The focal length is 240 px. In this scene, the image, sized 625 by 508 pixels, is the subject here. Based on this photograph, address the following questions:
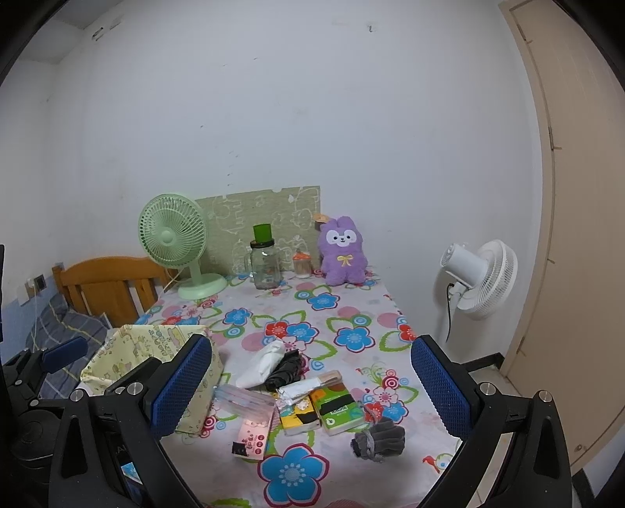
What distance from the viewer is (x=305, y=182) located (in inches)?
29.70

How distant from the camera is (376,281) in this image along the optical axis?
0.699m

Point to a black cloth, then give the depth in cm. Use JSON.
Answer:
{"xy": [286, 368], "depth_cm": 31.8}

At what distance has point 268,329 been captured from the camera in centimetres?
50.2

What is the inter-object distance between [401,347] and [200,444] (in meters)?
0.377

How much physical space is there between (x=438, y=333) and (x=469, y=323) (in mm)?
181

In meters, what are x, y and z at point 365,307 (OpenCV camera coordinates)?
(0.129, 0.129, 0.562)

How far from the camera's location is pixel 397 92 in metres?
0.656

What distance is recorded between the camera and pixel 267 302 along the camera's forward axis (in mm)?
625

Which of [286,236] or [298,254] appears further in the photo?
[286,236]

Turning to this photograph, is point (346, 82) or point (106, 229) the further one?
point (106, 229)

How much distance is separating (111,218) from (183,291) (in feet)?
1.699

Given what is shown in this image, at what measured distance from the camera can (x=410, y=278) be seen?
0.856 meters

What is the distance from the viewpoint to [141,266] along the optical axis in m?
0.780

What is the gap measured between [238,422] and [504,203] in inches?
44.95

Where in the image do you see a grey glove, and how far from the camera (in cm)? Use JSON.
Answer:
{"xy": [378, 438], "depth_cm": 20.2}

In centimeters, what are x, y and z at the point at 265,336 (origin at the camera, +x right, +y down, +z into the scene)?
(-9.7, 17.1, 47.6)

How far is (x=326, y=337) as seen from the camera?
462mm
